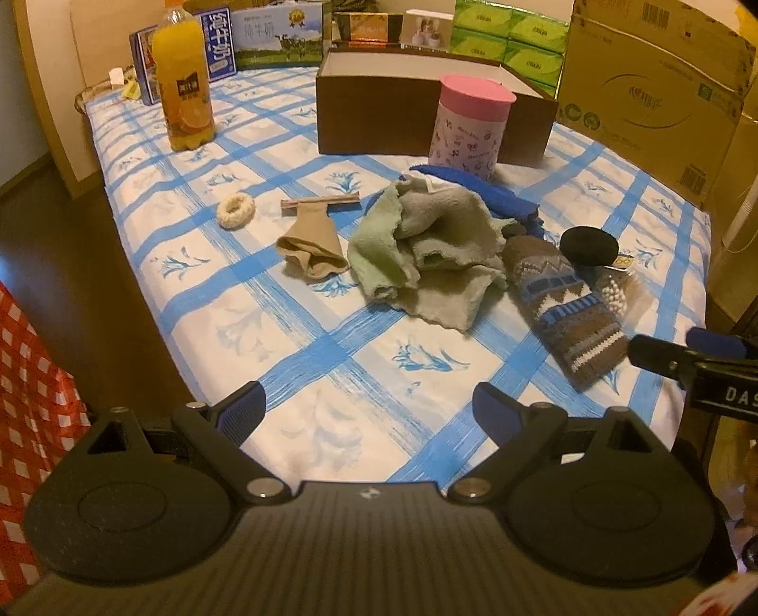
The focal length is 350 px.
Would the green cloth seen at (x=422, y=253) make it through a 0.08 m-wide passage?
Answer: No
Please report the distance between the lens and the pink cup seen at (x=474, y=107). In m, please. Number only.
Answer: 0.326
Which one is more distant from the lens: the small hair scrunchie seen at (x=235, y=210) or the green cloth seen at (x=422, y=253)?
Answer: small hair scrunchie
